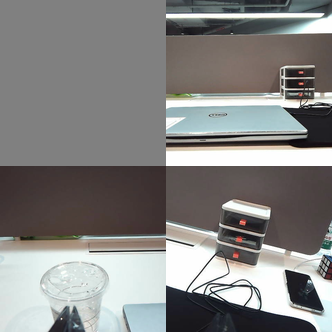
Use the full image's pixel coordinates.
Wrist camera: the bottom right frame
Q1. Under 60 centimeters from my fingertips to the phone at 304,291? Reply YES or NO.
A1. YES

